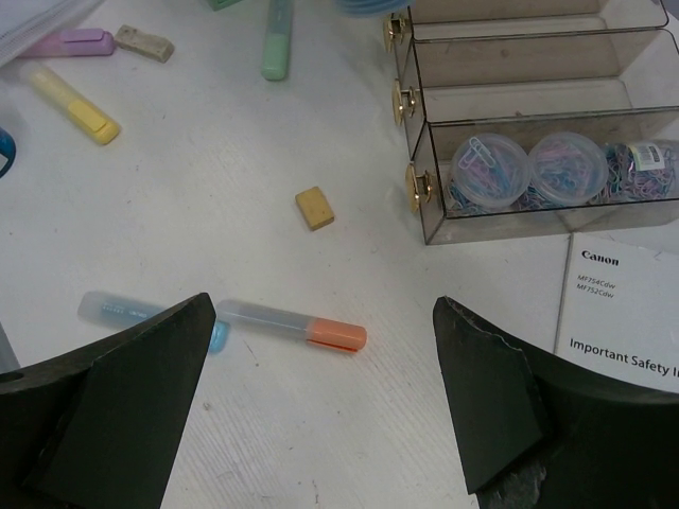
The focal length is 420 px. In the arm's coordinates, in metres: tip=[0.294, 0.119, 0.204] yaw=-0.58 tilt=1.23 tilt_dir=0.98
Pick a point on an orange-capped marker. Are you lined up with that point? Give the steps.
Orange-capped marker: at (347, 338)
Spot straight below the gripper: (324, 361)
Gap right in the image ≈ 0.018 m
Gap up in the image ≈ 0.015 m
Image right, in the arm's axes = (cos(yaw), sin(yaw)) = (cos(-0.58), sin(-0.58)) = (0.836, -0.548)
Image up, in the arm's axes = (-sin(yaw), cos(yaw)) = (0.548, 0.836)
Move = gap right · image right + gap up · image up = 0.018 · (0.836, -0.548) + 0.015 · (0.548, 0.836) = (0.023, 0.003) m
New position = tip + move = (0.294, 0.119) + (0.023, 0.003) = (0.317, 0.122) m
Length of the move = √(0.023² + 0.003²) = 0.023 m
Lined up (within 0.02 m)? 0.023 ≥ 0.02, so no
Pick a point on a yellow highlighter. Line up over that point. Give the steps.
Yellow highlighter: at (46, 82)
Spot straight below the gripper: (324, 361)
Gap right in the image ≈ -0.267 m
Gap up in the image ≈ 0.249 m
Image right, in the arm's axes = (cos(yaw), sin(yaw)) = (cos(-0.58), sin(-0.58)) = (0.836, -0.548)
Image up, in the arm's axes = (-sin(yaw), cos(yaw)) = (0.548, 0.836)
Move = gap right · image right + gap up · image up = -0.267 · (0.836, -0.548) + 0.249 · (0.548, 0.836) = (-0.087, 0.354) m
New position = tip + move = (0.294, 0.119) + (-0.087, 0.354) = (0.207, 0.473) m
Length of the move = √((-0.087)² + 0.354²) = 0.365 m
Lined up already (within 0.02 m)? 0.365 ≥ 0.02, so no
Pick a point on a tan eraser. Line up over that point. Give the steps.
Tan eraser: at (152, 47)
Spot straight below the gripper: (324, 361)
Gap right in the image ≈ -0.175 m
Gap up in the image ≈ 0.294 m
Image right, in the arm's axes = (cos(yaw), sin(yaw)) = (cos(-0.58), sin(-0.58)) = (0.836, -0.548)
Image up, in the arm's axes = (-sin(yaw), cos(yaw)) = (0.548, 0.836)
Move = gap right · image right + gap up · image up = -0.175 · (0.836, -0.548) + 0.294 · (0.548, 0.836) = (0.015, 0.342) m
New position = tip + move = (0.294, 0.119) + (0.015, 0.342) = (0.309, 0.461) m
Length of the move = √(0.015² + 0.342²) = 0.342 m
Lined up already (within 0.02 m)? 0.342 ≥ 0.02, so no
